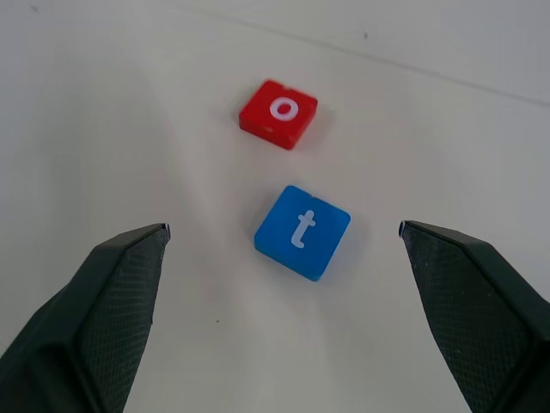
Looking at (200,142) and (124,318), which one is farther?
(200,142)

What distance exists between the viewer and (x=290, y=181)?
0.617ft

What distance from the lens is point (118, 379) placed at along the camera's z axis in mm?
68

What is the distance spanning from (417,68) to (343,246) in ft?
0.465

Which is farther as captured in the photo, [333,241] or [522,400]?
[333,241]

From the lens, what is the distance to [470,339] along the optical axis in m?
0.070

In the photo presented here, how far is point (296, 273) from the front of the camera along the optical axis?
16.4cm

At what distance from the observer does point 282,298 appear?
158 millimetres

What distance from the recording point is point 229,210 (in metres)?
0.180

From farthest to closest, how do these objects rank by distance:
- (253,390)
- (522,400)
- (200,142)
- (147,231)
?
(200,142), (253,390), (147,231), (522,400)

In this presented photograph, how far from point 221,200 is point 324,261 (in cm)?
6.6

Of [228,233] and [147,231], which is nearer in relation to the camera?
[147,231]

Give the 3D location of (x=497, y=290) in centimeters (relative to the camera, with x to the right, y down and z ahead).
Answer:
(4.3, 1.6, 6.4)

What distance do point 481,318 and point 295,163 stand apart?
13.8 centimetres

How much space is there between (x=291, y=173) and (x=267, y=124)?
0.031m

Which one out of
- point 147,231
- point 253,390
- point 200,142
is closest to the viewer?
point 147,231

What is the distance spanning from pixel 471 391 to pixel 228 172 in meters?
0.150

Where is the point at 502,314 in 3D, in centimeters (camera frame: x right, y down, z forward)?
(4.3, 2.0, 6.2)

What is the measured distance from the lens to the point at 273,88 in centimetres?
20.4

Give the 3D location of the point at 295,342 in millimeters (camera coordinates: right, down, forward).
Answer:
(11, 60, 148)

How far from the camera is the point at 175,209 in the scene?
0.181m

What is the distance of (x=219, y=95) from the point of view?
0.716 feet

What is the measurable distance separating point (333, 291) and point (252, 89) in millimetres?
135
